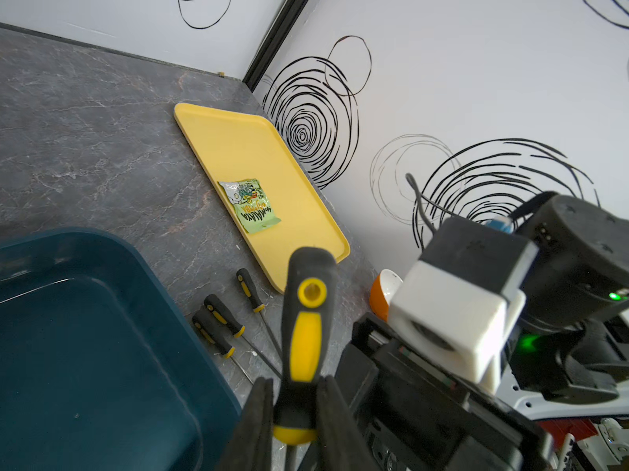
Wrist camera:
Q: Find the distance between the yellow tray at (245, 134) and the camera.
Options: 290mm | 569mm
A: 569mm
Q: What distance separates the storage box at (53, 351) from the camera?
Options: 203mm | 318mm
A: 203mm
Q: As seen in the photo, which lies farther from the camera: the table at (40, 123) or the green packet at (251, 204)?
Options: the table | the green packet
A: the green packet
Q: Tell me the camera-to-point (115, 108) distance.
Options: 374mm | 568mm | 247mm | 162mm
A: 374mm
